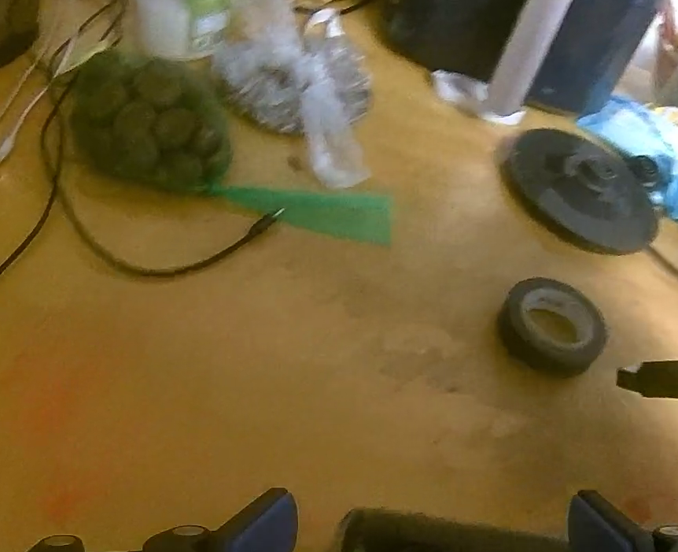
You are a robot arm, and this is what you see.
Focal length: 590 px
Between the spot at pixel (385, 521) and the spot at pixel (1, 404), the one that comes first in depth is the spot at pixel (385, 521).
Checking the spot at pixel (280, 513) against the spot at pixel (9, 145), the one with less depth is the spot at pixel (280, 513).
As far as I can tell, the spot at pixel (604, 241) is 440 mm from the camera.
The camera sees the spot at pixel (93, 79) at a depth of 410 mm.
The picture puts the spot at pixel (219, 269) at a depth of 365 mm.
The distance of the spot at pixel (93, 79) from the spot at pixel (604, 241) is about 423 mm.
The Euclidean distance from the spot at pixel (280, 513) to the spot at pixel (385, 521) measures 107 mm.
